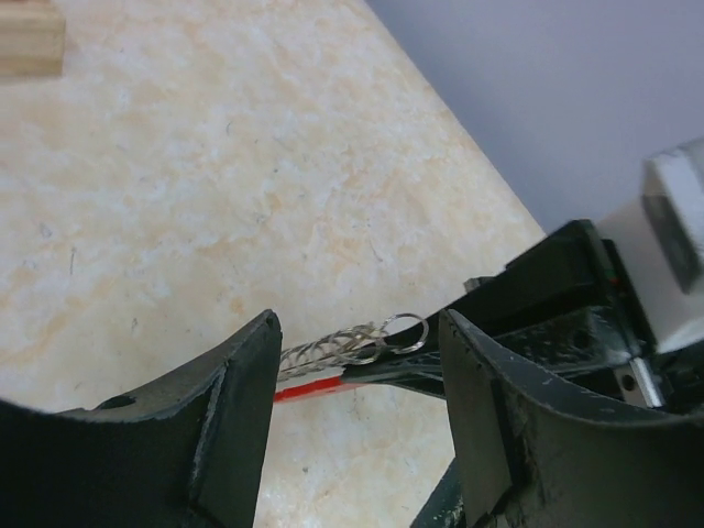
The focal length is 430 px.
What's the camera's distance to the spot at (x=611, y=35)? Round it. 23 in.
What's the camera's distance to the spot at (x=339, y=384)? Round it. 9 in.
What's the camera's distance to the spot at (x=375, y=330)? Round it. 8 in.
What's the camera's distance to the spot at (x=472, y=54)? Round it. 28 in.
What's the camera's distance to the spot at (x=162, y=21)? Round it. 16 in.
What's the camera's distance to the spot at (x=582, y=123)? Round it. 26 in.
